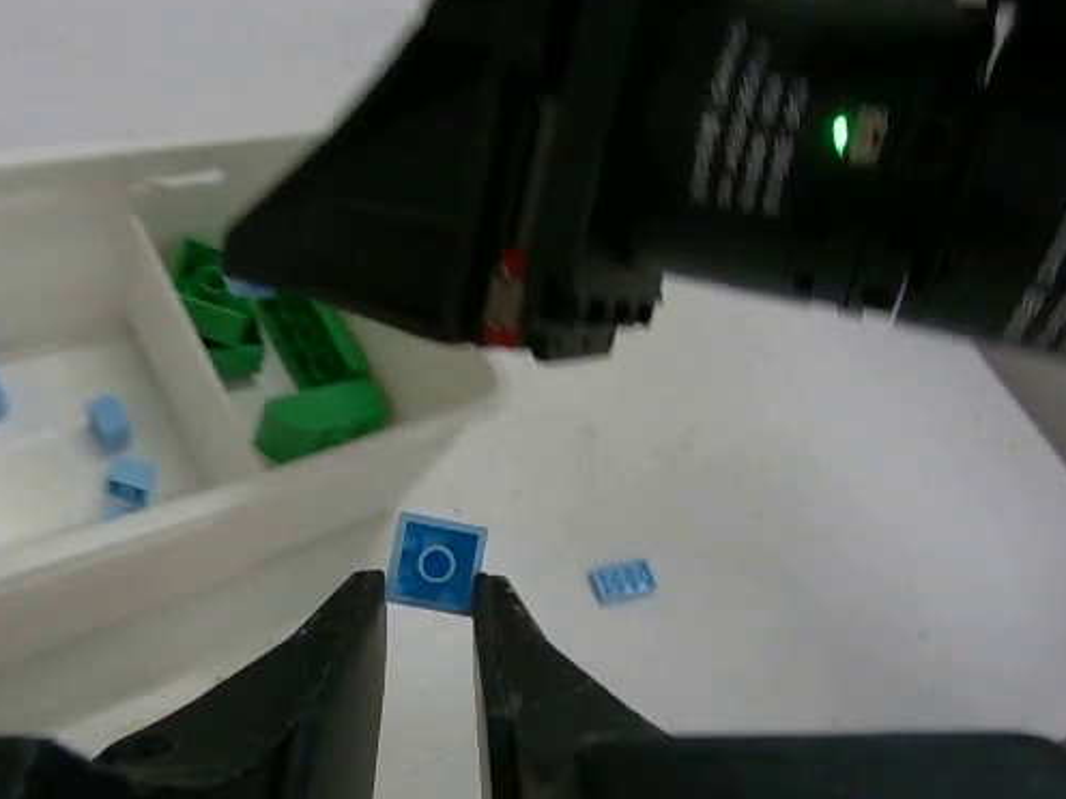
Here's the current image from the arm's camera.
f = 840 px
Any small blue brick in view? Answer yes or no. Yes.
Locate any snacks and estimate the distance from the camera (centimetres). I'd need a view that shows the snacks, and this one doesn't.
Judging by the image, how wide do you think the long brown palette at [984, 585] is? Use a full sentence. I can't tell, because I don't see any long brown palette.
